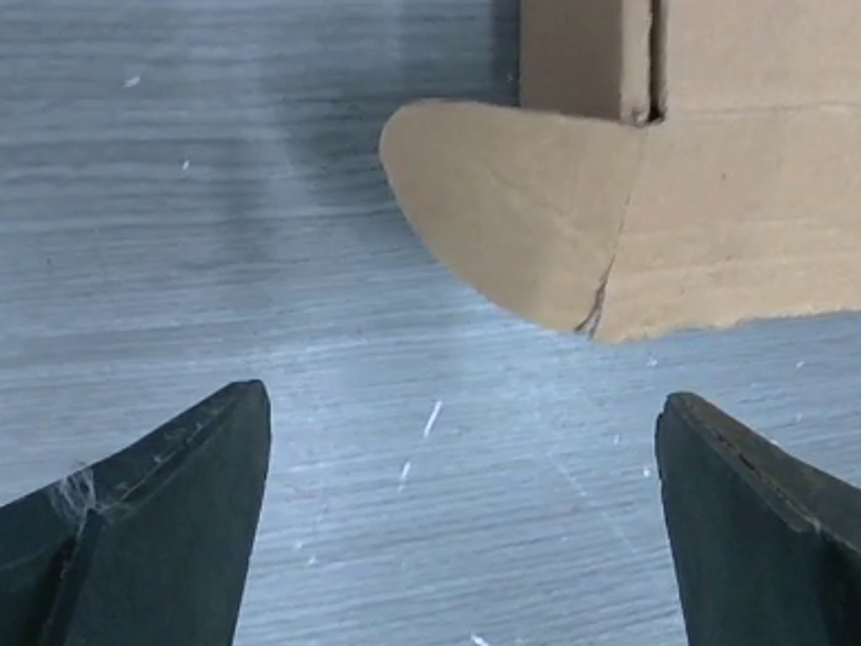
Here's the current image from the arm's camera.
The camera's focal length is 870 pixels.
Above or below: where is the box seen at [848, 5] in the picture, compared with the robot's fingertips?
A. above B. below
A
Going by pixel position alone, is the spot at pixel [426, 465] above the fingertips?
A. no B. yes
A
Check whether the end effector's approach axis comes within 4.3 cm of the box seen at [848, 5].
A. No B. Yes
A
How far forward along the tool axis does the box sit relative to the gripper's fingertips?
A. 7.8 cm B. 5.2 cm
A
